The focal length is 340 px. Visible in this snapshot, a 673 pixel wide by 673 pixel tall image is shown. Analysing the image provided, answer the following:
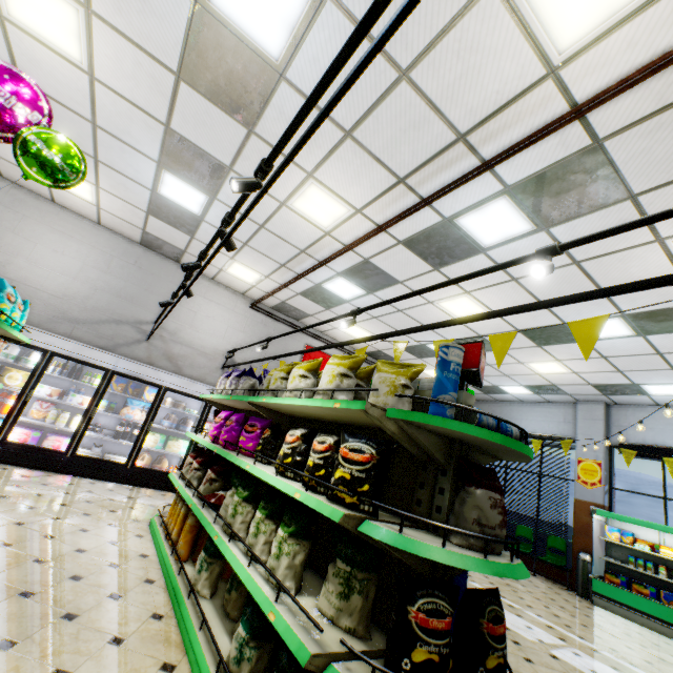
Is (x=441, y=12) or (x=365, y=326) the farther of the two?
(x=365, y=326)

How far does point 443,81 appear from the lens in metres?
3.11

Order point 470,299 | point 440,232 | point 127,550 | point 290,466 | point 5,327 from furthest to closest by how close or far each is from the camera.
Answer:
point 470,299 > point 440,232 > point 127,550 > point 5,327 > point 290,466

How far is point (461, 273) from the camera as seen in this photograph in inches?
228

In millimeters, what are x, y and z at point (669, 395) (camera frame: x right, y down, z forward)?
(8075, 1441, 8164)

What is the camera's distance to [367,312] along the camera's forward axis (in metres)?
8.31

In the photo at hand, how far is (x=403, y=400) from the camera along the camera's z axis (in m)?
2.29

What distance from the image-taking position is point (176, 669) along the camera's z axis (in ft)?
7.48

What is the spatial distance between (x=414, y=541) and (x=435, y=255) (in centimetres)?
472

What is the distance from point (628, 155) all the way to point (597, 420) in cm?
891

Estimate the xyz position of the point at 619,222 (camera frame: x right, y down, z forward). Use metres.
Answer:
(3.38, -1.36, 4.01)

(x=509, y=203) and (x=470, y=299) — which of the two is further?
(x=470, y=299)

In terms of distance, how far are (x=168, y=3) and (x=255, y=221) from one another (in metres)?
3.04

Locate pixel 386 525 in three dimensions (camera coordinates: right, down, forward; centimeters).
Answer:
(26, 97, 174)

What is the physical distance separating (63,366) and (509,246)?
8.22m

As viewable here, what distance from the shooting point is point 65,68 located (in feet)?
13.3

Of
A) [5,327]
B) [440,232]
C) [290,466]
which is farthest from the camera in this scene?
[440,232]

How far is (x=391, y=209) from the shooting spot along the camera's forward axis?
4812 millimetres

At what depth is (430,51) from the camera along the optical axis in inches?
115

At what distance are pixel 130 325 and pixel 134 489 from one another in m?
3.57

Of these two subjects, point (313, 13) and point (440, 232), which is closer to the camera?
point (313, 13)

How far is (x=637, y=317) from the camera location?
5.61 meters

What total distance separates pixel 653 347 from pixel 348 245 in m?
6.08
